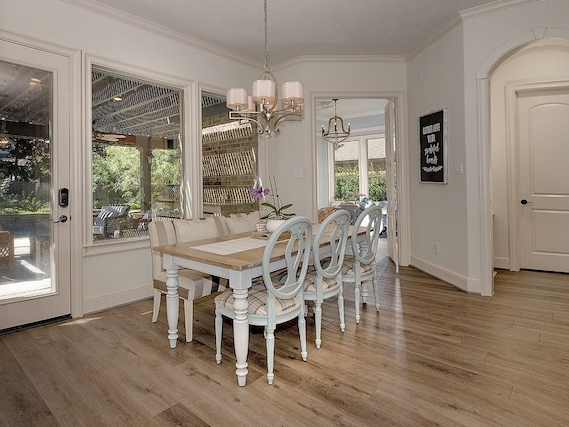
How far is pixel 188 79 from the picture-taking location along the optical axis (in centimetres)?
402

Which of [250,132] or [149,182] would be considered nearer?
[149,182]

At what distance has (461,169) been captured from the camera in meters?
3.67

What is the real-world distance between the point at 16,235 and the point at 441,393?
3116mm

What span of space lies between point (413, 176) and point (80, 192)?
3.69 metres

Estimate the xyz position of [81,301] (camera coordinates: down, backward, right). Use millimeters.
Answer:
(747, -3172, -1723)

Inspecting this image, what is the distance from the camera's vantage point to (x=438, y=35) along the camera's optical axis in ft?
12.9

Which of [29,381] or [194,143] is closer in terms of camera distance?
[29,381]

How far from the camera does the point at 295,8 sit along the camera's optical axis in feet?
11.0

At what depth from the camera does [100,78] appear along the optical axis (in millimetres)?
3382

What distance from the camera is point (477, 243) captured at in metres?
3.59

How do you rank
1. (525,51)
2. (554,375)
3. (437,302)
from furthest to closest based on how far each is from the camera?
(525,51), (437,302), (554,375)

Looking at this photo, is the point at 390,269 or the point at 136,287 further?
the point at 390,269

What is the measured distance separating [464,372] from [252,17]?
3394 mm

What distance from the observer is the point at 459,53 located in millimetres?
3624

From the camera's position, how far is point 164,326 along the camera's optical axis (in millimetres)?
2894

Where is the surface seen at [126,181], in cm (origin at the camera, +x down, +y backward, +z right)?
(-31, -359, -152)

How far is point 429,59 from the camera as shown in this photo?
4.17 meters

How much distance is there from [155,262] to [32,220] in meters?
1.02

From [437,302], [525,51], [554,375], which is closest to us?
[554,375]

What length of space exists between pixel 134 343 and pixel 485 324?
101 inches

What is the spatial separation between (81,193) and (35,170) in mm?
364

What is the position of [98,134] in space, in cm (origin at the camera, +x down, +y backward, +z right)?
(-71, -337, -168)
